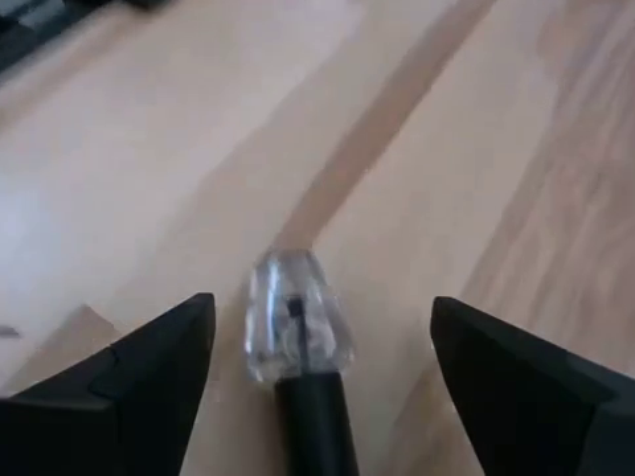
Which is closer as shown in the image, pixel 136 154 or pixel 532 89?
pixel 136 154

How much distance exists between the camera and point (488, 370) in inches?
3.27

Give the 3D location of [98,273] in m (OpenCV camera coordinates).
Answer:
(-0.067, 0.011, 0.125)

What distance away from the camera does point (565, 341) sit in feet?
0.405

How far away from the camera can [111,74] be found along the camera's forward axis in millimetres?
171

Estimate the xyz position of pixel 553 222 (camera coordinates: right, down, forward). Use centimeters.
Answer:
(7.6, -0.5, 14.5)

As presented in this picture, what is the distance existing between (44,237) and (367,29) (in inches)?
6.21

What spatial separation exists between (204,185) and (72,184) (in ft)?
0.151

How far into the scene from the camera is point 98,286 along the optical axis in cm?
12.3

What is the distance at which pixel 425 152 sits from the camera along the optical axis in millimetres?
158

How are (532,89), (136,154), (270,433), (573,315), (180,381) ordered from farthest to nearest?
(532,89), (136,154), (573,315), (270,433), (180,381)

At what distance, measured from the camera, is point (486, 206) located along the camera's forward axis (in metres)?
0.146

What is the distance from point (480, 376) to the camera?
0.086 meters

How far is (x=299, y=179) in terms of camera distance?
0.148 meters

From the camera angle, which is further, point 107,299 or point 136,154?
point 136,154

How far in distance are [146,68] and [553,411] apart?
18.1 cm

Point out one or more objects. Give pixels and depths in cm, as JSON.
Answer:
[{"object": "black cap", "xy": [315, 421], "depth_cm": 9.7}, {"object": "pale wooden counter", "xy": [521, 158], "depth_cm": 15.9}]

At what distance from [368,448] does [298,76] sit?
14.0cm
